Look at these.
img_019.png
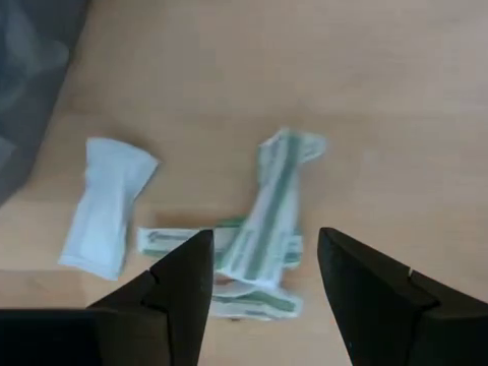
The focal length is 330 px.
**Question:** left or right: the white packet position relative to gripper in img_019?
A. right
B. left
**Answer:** B

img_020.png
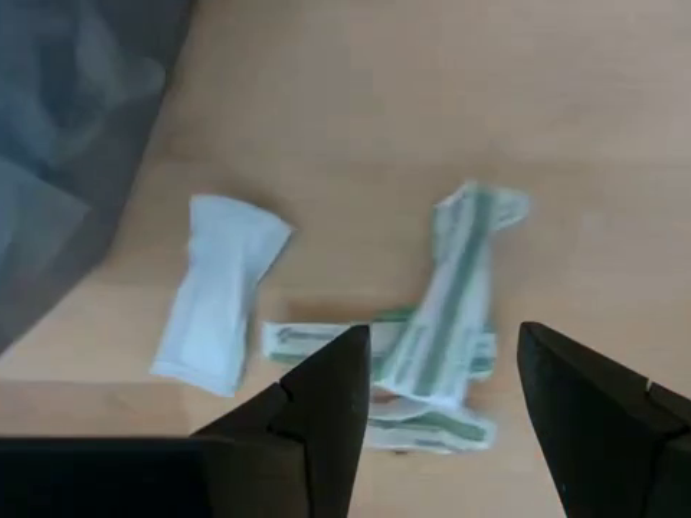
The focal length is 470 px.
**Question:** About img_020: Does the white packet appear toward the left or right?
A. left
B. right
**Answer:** A

